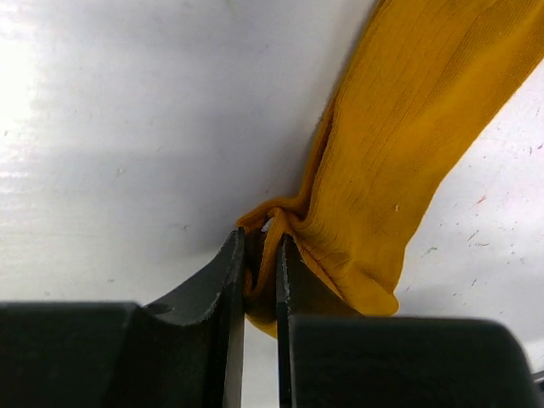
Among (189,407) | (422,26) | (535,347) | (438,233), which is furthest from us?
(535,347)

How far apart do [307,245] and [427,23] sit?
9.7cm

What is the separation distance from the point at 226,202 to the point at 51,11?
3.17 inches

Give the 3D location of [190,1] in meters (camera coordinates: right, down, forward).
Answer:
(-0.023, -0.057, 0.103)

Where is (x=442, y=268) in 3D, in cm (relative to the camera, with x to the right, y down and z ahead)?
(10.7, 4.1, 22.9)

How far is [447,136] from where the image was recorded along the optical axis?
16.1 cm

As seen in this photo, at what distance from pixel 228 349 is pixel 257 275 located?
61 mm

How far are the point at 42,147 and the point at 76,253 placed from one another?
0.139 ft

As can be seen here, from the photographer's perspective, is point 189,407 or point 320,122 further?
point 320,122

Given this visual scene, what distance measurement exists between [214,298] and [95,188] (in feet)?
0.221

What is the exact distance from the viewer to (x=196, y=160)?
0.431 ft

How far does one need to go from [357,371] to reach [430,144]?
149 millimetres

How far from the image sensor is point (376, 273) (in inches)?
7.51

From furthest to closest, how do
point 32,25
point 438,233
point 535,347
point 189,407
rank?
point 535,347, point 438,233, point 32,25, point 189,407

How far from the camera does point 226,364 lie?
82mm

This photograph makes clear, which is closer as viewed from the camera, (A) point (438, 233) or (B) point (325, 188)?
(B) point (325, 188)

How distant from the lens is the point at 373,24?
4.81 inches

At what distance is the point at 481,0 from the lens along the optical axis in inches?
5.05

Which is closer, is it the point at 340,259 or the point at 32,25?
the point at 32,25

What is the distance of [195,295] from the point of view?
0.085 metres

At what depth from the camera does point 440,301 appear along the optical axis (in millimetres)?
252

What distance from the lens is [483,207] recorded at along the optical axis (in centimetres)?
20.8

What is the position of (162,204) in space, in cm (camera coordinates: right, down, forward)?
(-4.0, 0.0, 13.6)
